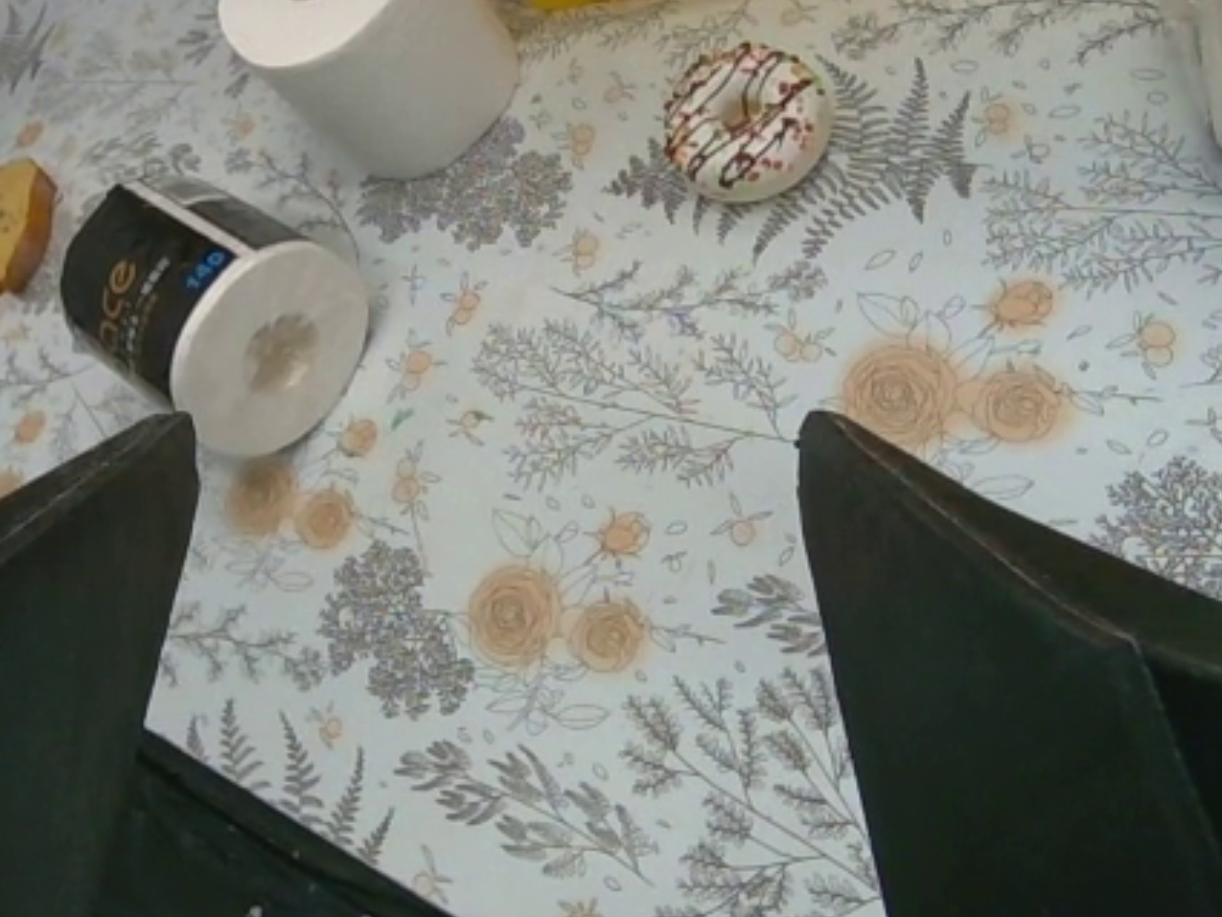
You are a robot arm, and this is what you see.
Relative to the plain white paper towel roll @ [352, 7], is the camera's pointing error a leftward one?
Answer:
no
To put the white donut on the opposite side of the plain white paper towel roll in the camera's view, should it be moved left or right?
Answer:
left
